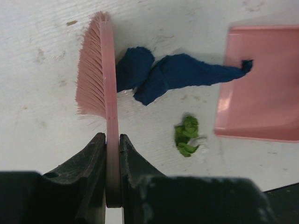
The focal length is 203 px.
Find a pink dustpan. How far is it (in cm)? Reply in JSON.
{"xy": [274, 88], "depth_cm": 25.9}
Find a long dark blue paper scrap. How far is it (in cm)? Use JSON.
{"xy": [175, 75], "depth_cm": 25.0}
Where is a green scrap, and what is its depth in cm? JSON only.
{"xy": [186, 135], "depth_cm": 27.3}
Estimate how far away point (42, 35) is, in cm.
23.0
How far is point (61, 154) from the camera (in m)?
0.296
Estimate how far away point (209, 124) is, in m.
0.288
